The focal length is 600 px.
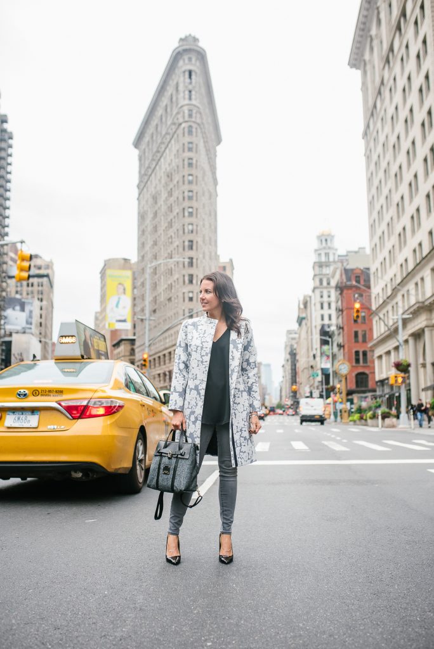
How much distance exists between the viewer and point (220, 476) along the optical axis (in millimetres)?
4340

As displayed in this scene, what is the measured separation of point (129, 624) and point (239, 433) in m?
1.58

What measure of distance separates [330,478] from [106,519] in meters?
4.32

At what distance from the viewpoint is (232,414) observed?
427 cm

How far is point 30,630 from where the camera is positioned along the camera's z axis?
2904mm

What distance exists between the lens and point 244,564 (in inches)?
164

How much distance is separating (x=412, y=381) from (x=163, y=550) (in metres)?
46.3

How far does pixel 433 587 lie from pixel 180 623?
1.59 m

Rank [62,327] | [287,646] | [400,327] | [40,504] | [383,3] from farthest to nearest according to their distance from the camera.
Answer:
[383,3] → [400,327] → [62,327] → [40,504] → [287,646]

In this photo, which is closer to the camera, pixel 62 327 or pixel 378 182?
pixel 62 327

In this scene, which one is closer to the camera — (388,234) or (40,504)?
(40,504)

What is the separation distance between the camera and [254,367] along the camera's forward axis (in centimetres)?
442

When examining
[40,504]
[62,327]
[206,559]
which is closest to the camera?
[206,559]

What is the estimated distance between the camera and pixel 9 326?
7938 centimetres

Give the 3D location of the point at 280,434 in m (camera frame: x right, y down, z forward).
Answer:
(2.74, 4.73, 25.89)

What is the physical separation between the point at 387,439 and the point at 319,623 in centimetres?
1765

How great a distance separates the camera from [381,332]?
62.9m

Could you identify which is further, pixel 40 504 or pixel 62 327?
pixel 62 327

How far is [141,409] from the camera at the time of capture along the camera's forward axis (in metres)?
7.48

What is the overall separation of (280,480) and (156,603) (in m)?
5.78

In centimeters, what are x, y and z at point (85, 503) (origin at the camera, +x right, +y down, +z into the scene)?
(-146, 198, 667)

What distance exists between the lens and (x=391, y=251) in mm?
57594

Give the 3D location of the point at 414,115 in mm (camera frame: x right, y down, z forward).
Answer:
(15725, -16634, 47969)
